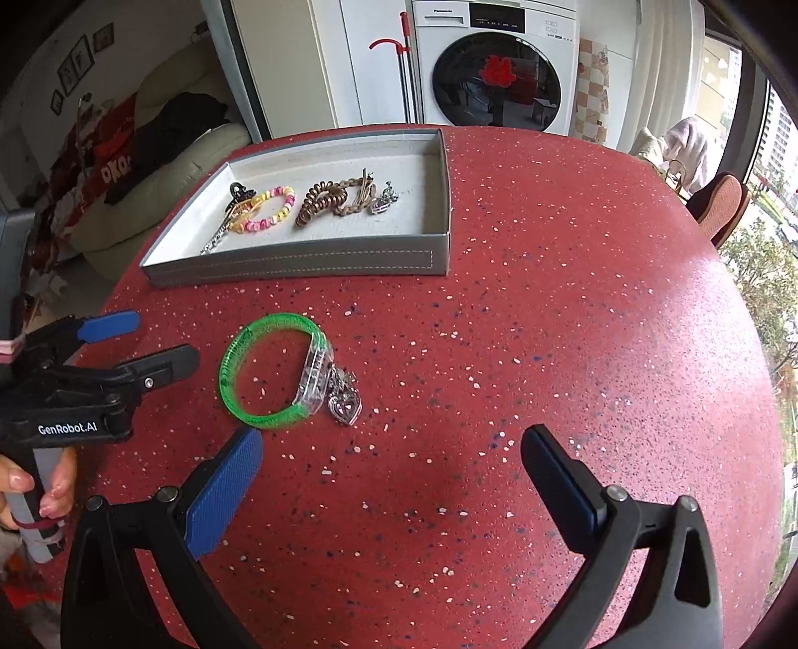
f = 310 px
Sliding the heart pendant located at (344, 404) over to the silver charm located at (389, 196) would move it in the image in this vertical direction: up.
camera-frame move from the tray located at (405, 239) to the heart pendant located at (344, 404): 3.4 centimetres left, 9.6 centimetres down and 2.0 centimetres back
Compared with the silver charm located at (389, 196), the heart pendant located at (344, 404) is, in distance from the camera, closer.
